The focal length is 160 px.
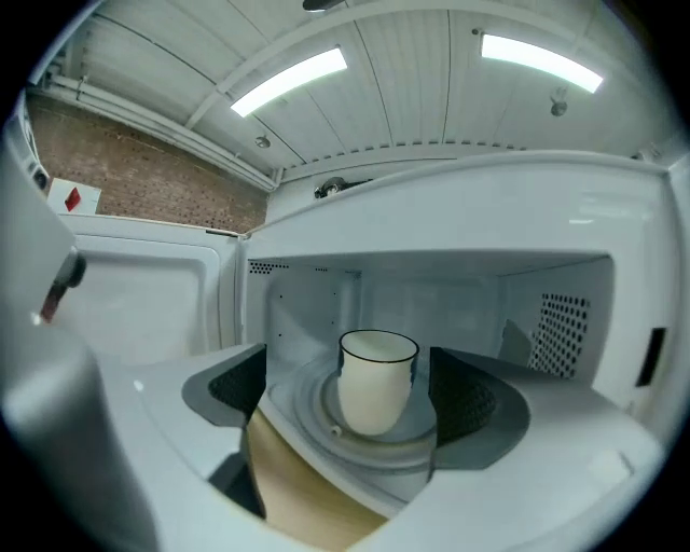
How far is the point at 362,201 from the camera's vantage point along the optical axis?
7.4 centimetres

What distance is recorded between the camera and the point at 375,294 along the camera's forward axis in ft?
1.171

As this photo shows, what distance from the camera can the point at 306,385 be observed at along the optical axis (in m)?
0.203

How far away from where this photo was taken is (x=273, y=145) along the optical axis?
210.9cm

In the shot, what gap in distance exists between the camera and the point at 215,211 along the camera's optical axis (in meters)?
2.157

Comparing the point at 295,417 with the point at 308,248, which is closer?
the point at 308,248

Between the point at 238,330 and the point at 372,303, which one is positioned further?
the point at 372,303

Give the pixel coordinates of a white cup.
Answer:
(377, 381)

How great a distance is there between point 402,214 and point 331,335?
32.1 centimetres

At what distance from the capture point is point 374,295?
1.174 ft

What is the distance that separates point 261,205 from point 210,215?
1083mm

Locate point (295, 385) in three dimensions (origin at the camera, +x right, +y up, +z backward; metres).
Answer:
(-0.071, -0.161, -0.200)

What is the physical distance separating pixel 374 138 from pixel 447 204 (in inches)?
109.30

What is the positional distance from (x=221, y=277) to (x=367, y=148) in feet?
9.528

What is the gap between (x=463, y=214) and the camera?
0.047 m

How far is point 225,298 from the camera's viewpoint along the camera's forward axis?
0.173 meters

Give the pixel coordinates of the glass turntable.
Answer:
(372, 441)

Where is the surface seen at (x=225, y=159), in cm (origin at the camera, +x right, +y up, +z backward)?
(-184.6, 174.9, -186.3)

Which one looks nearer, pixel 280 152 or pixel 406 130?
pixel 406 130
